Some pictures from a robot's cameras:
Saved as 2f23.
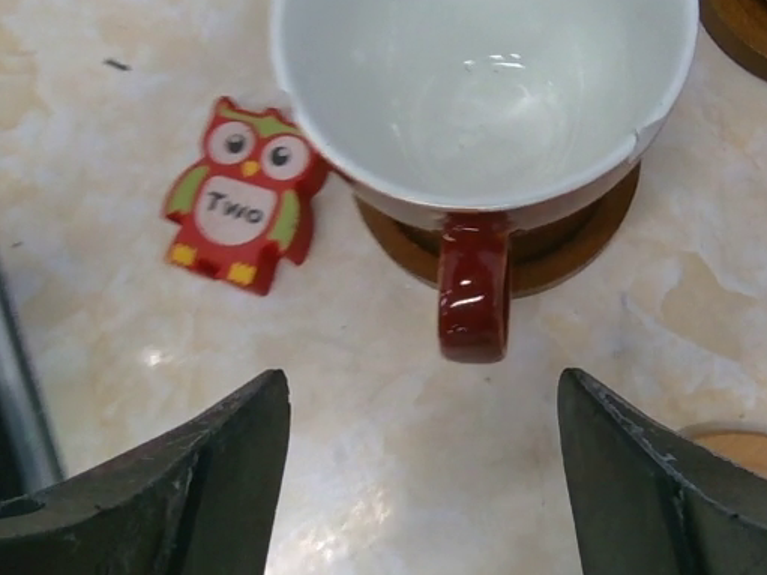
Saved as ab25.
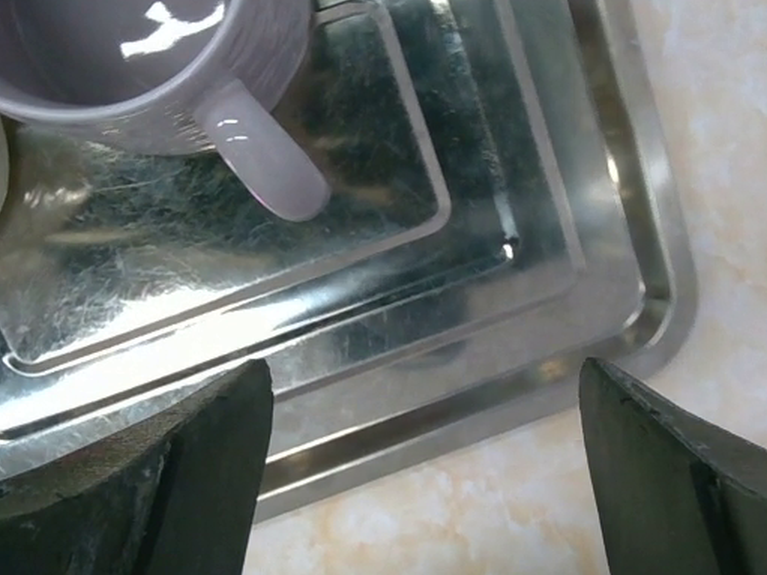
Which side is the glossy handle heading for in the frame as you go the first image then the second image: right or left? Left.
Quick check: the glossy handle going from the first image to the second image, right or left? Left.
